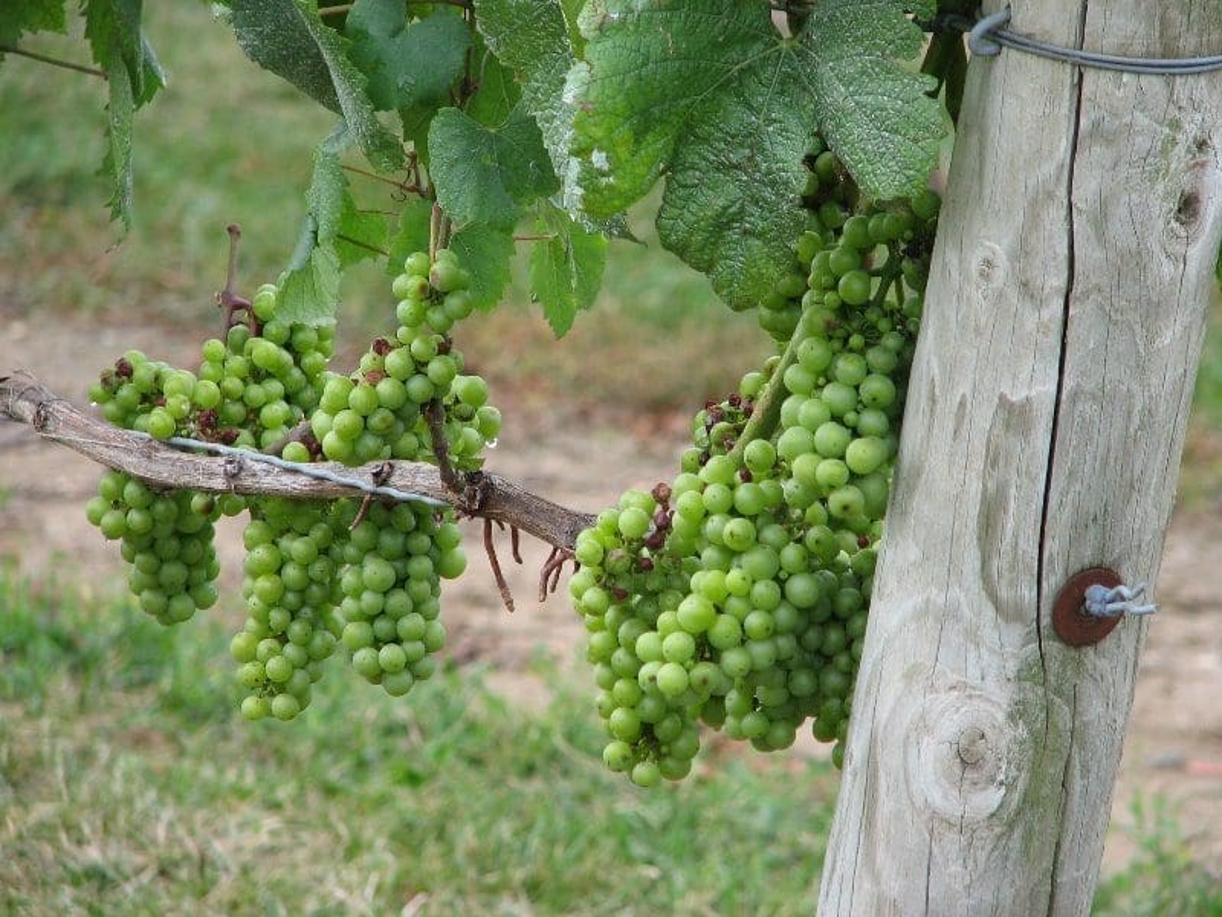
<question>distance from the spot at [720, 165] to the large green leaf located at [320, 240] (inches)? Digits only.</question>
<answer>7.6</answer>
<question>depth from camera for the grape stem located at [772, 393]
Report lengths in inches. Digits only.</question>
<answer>36.4</answer>
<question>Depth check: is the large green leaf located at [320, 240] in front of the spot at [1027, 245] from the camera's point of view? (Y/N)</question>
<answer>N.</answer>
